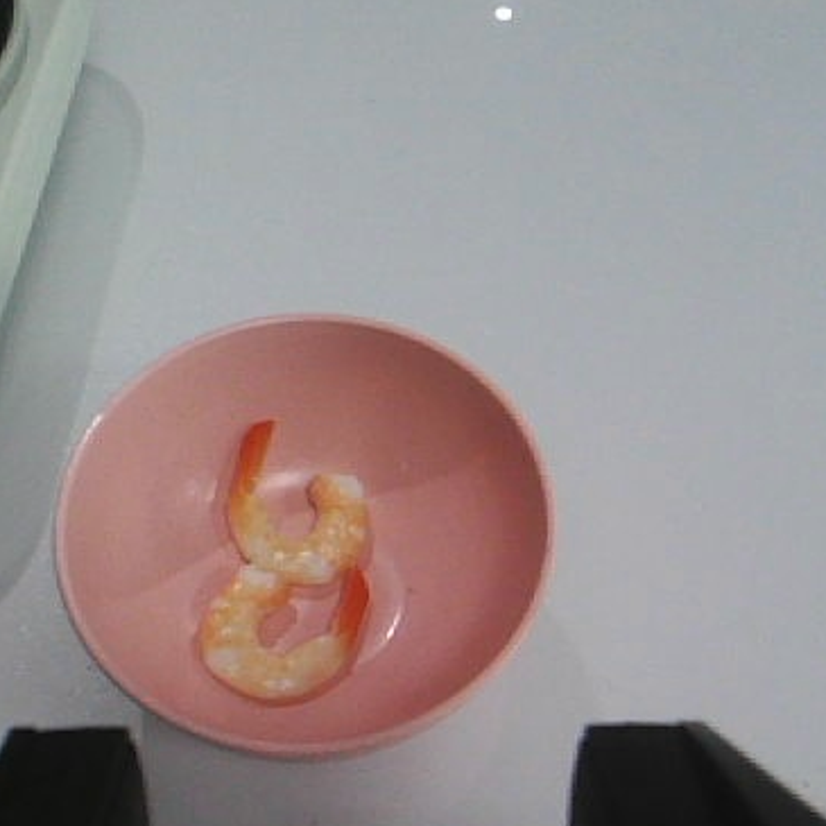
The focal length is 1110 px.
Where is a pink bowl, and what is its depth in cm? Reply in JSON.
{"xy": [367, 399], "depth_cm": 34.8}
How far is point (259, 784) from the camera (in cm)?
32.9
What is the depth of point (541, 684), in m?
0.342
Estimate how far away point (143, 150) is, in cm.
45.5
